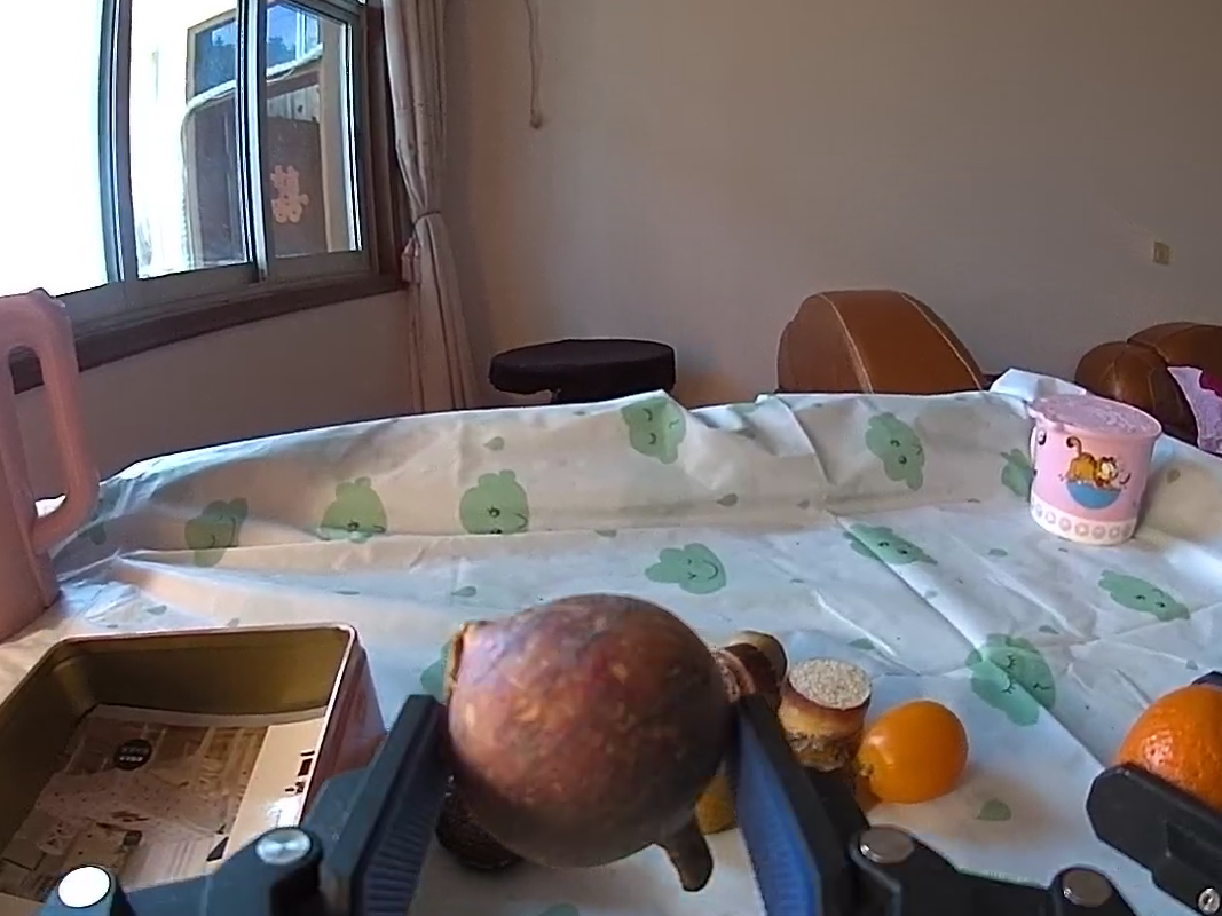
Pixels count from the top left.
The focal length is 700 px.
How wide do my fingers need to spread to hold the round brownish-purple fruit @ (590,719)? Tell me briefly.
Approximately 4.4 centimeters.
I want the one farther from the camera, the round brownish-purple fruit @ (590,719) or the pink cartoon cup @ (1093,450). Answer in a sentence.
The pink cartoon cup is farther.
